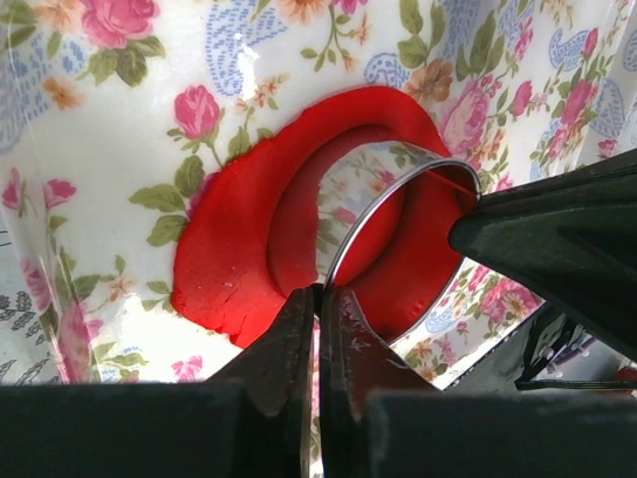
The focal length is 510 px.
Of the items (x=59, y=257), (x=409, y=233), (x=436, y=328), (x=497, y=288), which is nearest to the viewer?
(x=59, y=257)

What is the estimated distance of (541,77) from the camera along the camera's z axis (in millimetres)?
219

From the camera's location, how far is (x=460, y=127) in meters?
0.20

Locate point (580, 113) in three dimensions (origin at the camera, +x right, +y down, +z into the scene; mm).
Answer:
(135, -65, 254)

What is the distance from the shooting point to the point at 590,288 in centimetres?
16.2

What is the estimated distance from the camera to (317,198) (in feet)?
0.48

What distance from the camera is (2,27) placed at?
0.09 m

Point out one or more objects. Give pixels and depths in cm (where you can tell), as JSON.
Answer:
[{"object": "ring cutter", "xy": [401, 176]}, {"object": "dough", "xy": [223, 247], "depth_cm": 15.2}]

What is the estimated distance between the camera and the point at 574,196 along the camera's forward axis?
0.497ft

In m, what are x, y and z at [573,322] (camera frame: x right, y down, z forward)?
(0.228, 0.075, 0.444)

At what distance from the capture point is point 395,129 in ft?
0.56

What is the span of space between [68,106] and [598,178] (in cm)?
14.7

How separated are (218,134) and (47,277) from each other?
55 mm

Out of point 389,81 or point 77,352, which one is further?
point 389,81

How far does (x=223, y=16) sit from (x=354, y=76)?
0.05 m

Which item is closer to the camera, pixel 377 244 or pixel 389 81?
pixel 389 81

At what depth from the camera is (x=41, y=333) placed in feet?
0.43

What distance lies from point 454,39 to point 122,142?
11.8cm
